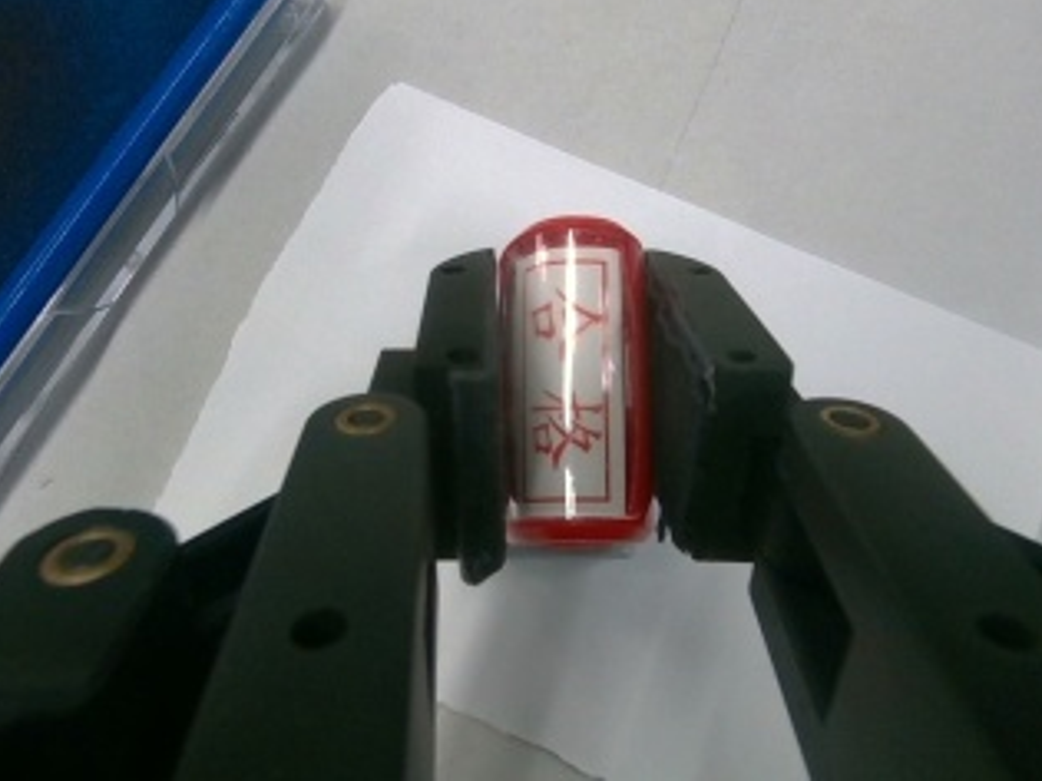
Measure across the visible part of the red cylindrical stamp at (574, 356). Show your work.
Physical span: about 4.8 cm
Edges: (569, 220), (583, 544)
Span in the image = sqrt((583 - 569)^2 + (544 - 220)^2) = 324 px
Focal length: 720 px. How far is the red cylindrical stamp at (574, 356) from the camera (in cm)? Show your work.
Depth = focal length * physical span / span in the image = 720 * 4.8 / 324 = 10.7 cm
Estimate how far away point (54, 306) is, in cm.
12.7
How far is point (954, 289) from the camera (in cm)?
14.0
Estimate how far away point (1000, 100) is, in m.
0.150
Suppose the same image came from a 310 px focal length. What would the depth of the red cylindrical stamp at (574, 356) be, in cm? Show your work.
Depth = focal length * physical span / span in the image = 310 * 4.8 / 324 = 4.6 cm
